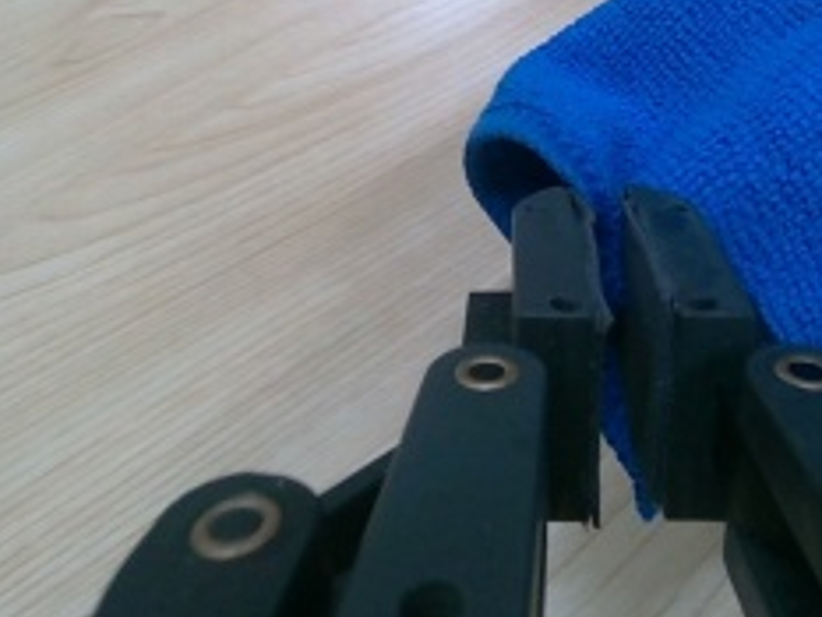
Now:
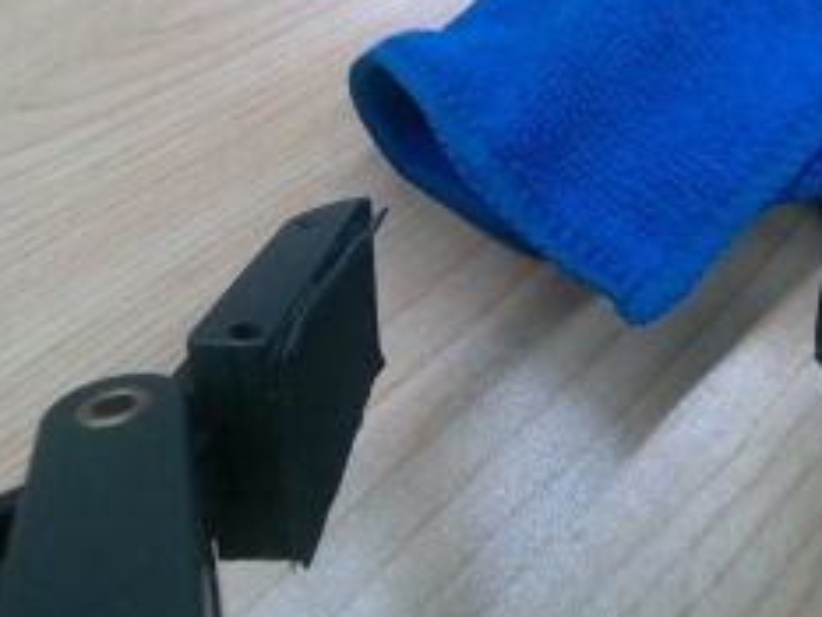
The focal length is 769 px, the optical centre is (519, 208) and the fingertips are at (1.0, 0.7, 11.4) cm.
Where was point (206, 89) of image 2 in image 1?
[214, 211]
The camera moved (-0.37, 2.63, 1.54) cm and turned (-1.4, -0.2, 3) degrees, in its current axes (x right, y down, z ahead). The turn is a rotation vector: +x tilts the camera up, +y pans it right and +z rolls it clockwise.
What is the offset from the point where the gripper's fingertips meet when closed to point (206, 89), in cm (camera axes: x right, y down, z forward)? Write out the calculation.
In image 1: (214, 211)
Lens distortion: small
Corrected for the turn = (214, 211) rotated by (1.4, 0.2, -3) degrees = (217, 208)
Disparity in y = 208 − 89 = 119 px
Pixels from centre = 208 − 208 = 0 px
Depth = (focal length × move down − pixels from centre × move ahead) / disparity = (769 × 2.63 − 0 × 1.54) / 119 = (2022.47 − 0) / 119 = 2022.47 / 119 = 17.0 cm
Right of the camera = (x − centre x) × depth / focal length = (206 − 519) × 17.0 / 769 = -6.9 cm
Down from the camera = (y − centre y) × depth / focal length = (89 − 208) × 17.0 / 769 = -2.6 cm
From the fingertips = (right, down, depth) − fingertips = (-6.9, -2.6, 17.0) − (1.0, 0.7, 11.4) = (-7.9, -3.3, 5.6) cm
Would closing now pinch that exact spot? no
